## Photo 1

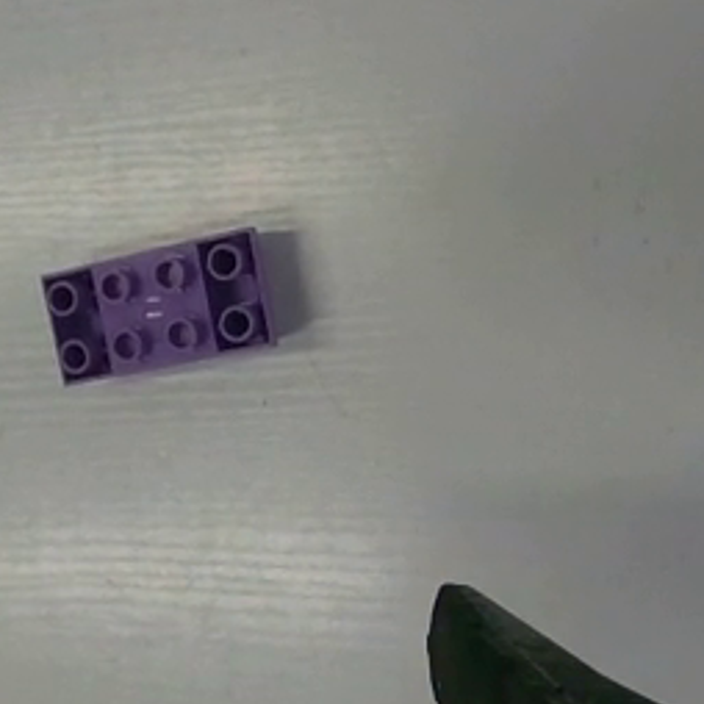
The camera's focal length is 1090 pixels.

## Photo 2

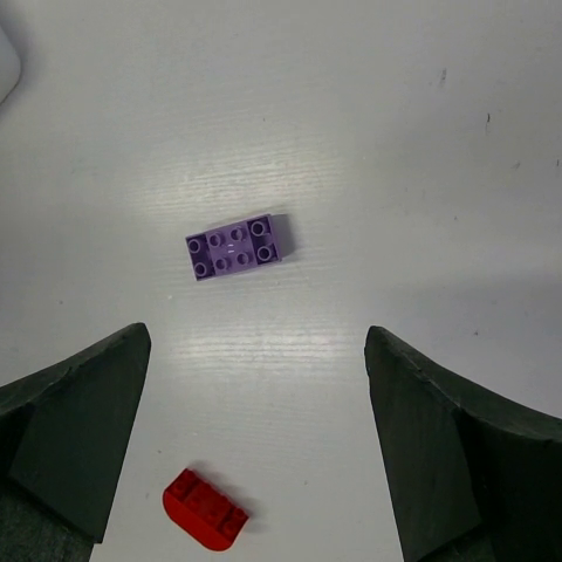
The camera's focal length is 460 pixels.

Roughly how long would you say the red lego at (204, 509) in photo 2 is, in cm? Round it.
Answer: Probably 6 cm.
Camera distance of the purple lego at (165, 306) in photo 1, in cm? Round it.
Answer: Its depth is about 29 cm.
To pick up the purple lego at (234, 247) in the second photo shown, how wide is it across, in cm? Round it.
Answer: About 3 cm.
